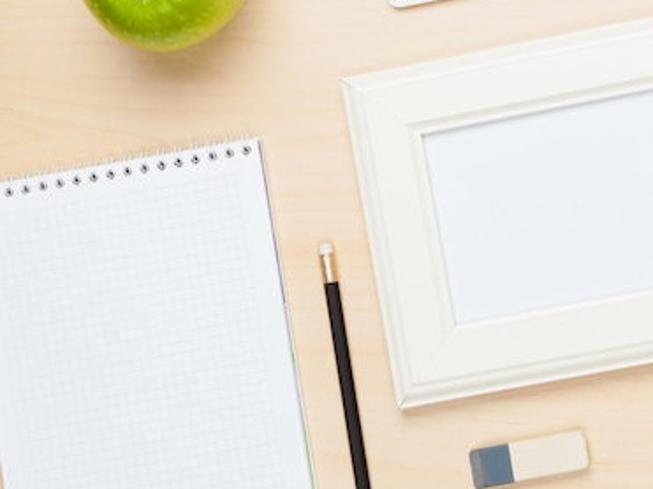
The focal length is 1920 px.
> i need the depth for the white eraser
Tell me briefly.
The depth of the white eraser is 915mm.
> what is distance of point (x=425, y=336) to the camera
Tell me briefly.
The camera is separated from point (x=425, y=336) by 912mm.
> please estimate depth for point (x=550, y=424)
Tell me briefly.
In this image, the depth of point (x=550, y=424) is roughly 919mm.
> the depth at point (x=145, y=243)? Tell me briefly.
The photo places point (x=145, y=243) at a depth of 930mm.
> Compute the depth of point (x=469, y=134) in camera coordinates. Tell me briefly.
Looking through the camera, point (x=469, y=134) is about 914mm away.
